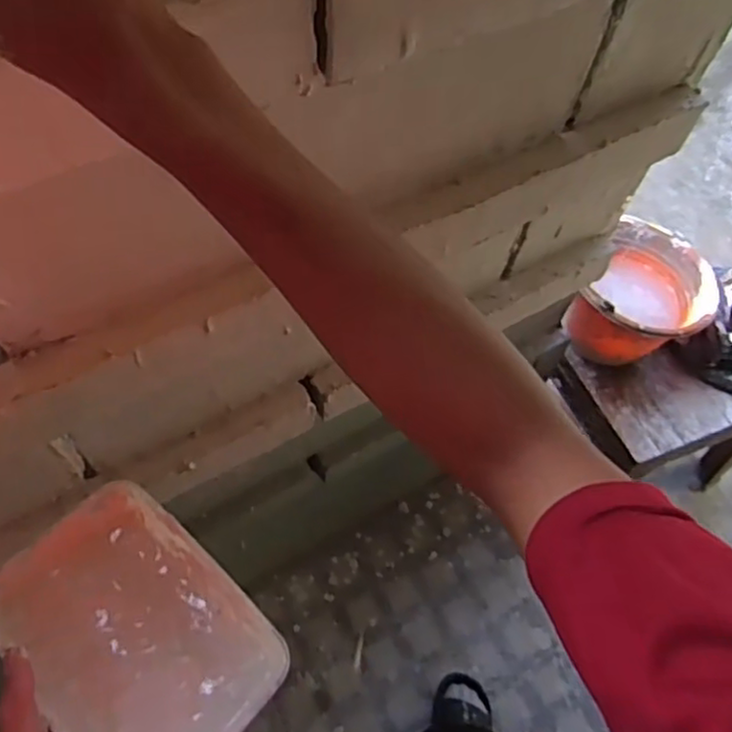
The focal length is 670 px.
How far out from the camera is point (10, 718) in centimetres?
34.9

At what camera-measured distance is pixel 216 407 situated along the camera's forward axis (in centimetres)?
80.6

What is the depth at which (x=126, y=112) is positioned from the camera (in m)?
0.239

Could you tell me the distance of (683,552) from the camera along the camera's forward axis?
0.871ft

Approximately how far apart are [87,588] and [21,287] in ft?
0.751

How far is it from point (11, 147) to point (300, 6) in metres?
0.188

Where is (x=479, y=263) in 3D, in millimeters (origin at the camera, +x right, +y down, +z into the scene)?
(143, -135, 859)

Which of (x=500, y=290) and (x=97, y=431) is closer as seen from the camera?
(x=97, y=431)

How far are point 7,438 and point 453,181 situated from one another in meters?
0.478

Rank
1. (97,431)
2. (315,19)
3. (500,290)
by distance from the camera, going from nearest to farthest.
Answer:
1. (315,19)
2. (97,431)
3. (500,290)

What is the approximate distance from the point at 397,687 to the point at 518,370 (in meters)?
1.295

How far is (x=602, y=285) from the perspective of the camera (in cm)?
140.7

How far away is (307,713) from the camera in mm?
1395

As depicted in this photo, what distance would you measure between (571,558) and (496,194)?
1.551 feet

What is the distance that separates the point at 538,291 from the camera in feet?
3.233

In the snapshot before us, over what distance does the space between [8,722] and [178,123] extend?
0.313 metres

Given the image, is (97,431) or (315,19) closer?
(315,19)

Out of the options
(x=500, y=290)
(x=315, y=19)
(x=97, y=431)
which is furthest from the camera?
(x=500, y=290)

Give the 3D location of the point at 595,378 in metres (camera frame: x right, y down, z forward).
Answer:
(0.447, 0.019, 1.339)

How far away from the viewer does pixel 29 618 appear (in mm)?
406

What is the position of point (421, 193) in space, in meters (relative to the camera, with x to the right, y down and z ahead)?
(0.052, -0.171, 0.645)

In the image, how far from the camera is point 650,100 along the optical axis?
76.1 cm

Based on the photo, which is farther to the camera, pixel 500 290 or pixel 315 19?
pixel 500 290
